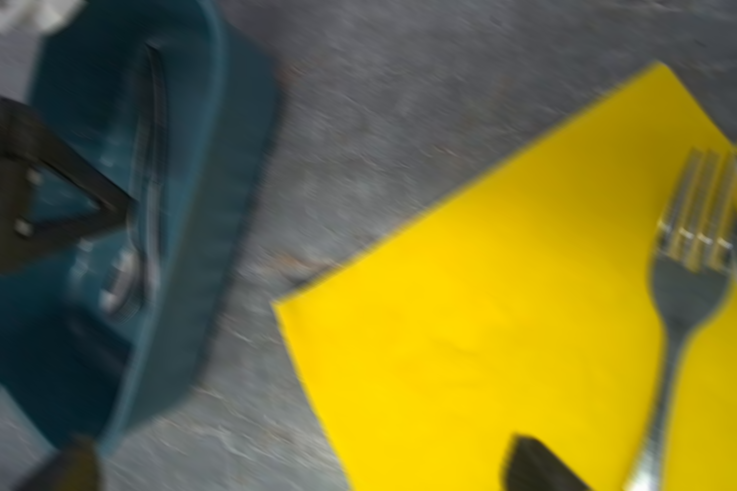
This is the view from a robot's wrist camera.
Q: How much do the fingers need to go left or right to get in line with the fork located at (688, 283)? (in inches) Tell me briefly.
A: 5.5 inches right, roughly.
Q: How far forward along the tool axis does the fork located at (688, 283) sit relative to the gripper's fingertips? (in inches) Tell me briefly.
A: About 3.0 inches.
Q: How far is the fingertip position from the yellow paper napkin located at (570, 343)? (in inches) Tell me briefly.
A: Around 5.6 inches to the yellow paper napkin located at (570, 343).
